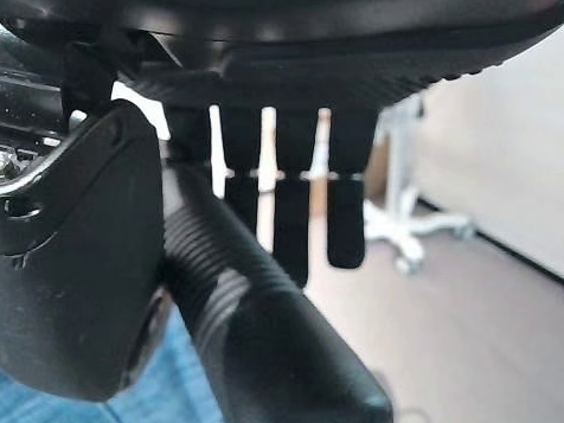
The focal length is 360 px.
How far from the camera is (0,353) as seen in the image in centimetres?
6.7

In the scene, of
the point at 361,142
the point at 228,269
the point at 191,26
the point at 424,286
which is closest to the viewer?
the point at 191,26

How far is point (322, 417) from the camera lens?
0.198 ft

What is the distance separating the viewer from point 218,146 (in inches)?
5.16

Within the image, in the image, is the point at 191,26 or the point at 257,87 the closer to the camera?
the point at 191,26

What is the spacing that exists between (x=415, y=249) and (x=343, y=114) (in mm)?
1146

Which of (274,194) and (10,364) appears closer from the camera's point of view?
(10,364)

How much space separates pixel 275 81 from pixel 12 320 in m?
0.068

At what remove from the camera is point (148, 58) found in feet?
0.229

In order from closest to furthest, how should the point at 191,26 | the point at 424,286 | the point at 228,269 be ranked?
the point at 191,26 → the point at 228,269 → the point at 424,286

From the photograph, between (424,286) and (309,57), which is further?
(424,286)

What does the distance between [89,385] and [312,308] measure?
52 millimetres

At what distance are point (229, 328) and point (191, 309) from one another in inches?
0.49

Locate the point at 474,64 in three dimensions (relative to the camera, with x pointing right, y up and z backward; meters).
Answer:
(0.034, 0.026, -0.068)

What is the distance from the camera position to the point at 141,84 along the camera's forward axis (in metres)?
0.074

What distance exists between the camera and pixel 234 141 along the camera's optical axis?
128 millimetres

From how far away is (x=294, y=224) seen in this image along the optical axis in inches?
5.69

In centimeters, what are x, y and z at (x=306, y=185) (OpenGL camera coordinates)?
(1.0, 1.0, -14.5)

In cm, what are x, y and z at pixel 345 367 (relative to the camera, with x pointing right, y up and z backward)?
(1.2, -2.9, -6.7)

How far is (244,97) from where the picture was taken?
0.087 metres

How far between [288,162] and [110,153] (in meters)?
0.083

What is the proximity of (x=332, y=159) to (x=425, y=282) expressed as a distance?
3.511 ft

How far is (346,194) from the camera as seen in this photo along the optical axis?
0.481ft
